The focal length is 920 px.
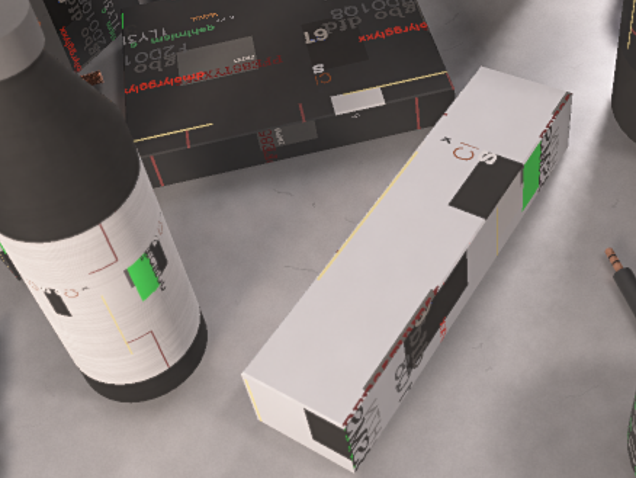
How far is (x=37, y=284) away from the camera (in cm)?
32.9

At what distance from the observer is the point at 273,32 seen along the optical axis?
49.7cm

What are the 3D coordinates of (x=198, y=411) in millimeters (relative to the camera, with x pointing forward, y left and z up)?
(379, 49, -70)

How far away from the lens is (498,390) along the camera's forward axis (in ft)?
1.202

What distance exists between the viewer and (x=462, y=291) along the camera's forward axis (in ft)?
1.258

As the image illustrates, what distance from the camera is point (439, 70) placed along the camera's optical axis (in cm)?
45.8

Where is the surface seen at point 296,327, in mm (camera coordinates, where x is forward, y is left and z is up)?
(355, 8, -34)

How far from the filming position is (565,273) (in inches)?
15.64

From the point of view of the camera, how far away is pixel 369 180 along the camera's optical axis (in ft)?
1.471

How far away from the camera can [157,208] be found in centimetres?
34.1

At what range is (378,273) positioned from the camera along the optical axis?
14.40 inches
